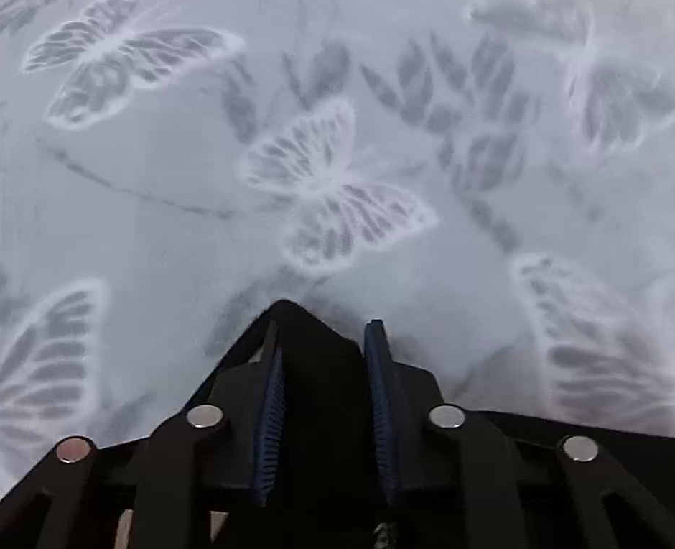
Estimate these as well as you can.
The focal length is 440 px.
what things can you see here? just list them patterned fabric, black cloth, gripper jaws
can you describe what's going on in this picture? a black gripper with two jaws is over some black cloth, with a pale grey-blue fabric printed with white butterflies and grey leaves behind it.
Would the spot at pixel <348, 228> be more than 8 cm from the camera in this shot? Yep.
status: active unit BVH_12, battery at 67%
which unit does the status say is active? BVH_12
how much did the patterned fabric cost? can't tell from a photo
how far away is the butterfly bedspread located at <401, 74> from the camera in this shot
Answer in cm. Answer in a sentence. I'd say 18.4 cm.
